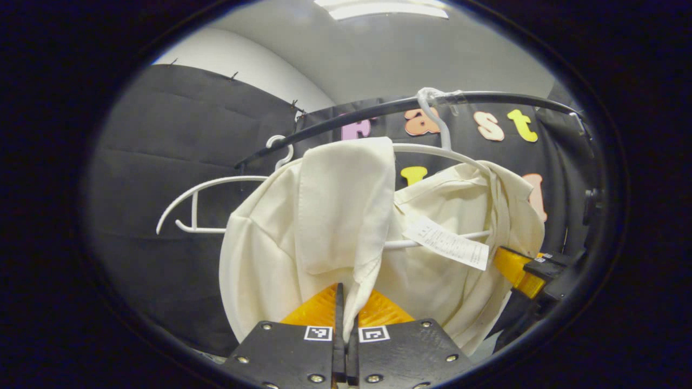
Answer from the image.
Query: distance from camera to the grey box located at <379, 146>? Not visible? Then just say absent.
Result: absent
Query: So how far away from us is the surface at <346, 172> in this picture?
Result: 4.4 inches
Query: Can you see the shirt? True or false?
Result: True
